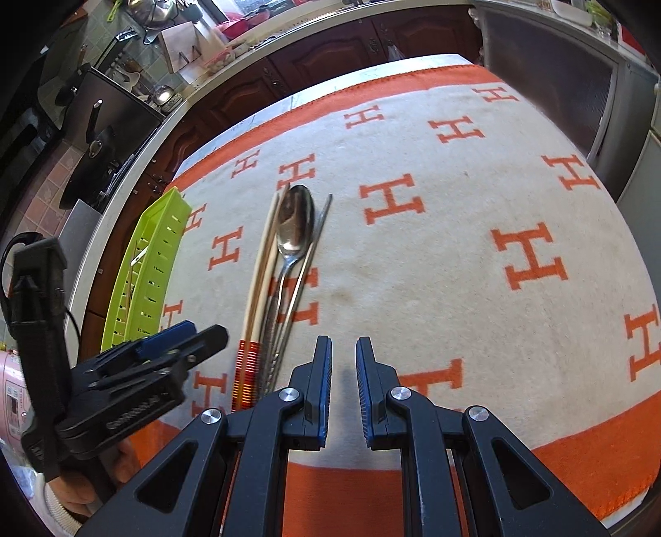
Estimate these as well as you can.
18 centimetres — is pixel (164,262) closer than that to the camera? No
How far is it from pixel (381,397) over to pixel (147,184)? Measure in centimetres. Around 77.8 centimetres
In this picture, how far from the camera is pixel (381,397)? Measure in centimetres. Around 8.0 centimetres
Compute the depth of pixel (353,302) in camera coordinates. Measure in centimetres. Around 17.0 centimetres
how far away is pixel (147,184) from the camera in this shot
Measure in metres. Around 0.516 metres
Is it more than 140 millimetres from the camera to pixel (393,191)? Yes
